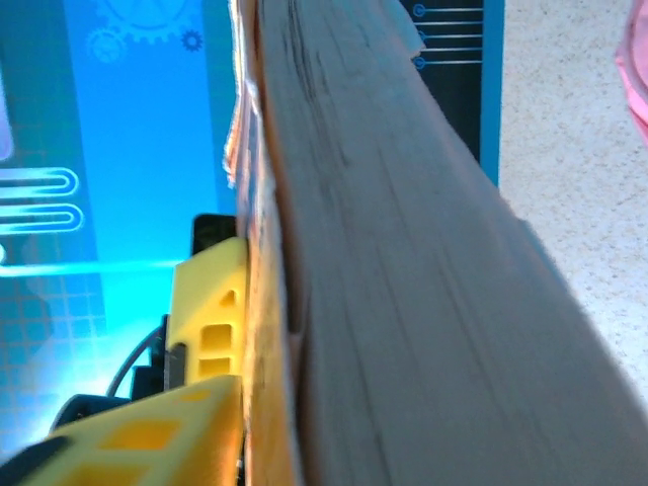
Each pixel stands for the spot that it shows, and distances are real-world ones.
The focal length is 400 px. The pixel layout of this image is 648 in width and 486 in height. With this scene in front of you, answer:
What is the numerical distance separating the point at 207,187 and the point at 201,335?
49.5 centimetres

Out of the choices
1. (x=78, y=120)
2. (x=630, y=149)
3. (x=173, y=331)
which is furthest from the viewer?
(x=78, y=120)

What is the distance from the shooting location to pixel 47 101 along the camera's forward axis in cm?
53.7

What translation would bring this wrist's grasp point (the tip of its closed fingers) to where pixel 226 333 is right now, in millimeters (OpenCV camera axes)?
(-34, -6, 38)

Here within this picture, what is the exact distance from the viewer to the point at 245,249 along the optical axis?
0.413 ft

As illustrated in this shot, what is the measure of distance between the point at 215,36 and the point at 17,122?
0.30 meters

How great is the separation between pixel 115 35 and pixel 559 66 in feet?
1.85

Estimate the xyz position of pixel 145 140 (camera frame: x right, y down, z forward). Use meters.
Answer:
(-0.261, -0.155, 0.570)

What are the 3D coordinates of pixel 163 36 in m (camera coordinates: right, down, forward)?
(-0.229, -0.297, 0.556)

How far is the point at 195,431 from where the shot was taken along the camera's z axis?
6.8 centimetres

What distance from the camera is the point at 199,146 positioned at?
0.58m

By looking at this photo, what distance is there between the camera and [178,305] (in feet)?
0.42

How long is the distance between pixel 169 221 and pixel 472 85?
504 mm

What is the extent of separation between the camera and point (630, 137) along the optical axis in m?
0.33

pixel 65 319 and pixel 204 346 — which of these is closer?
pixel 204 346

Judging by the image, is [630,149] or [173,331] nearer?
[173,331]

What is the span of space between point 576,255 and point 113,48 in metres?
0.64

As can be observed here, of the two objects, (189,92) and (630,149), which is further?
(189,92)

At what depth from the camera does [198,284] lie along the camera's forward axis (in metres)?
0.13

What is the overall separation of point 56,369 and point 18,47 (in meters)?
0.46

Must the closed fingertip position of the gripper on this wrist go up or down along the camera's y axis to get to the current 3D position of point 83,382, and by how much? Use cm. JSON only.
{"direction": "down", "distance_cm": 17.8}

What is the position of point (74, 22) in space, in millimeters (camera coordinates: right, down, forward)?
(-338, -302, 528)

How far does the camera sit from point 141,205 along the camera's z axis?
58.1 centimetres

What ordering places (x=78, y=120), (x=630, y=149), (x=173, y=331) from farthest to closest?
1. (x=78, y=120)
2. (x=630, y=149)
3. (x=173, y=331)

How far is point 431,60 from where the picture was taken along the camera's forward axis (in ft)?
1.96

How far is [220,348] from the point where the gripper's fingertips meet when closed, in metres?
0.05

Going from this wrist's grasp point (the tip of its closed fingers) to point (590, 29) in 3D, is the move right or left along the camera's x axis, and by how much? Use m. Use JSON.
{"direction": "right", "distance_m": 0.244}
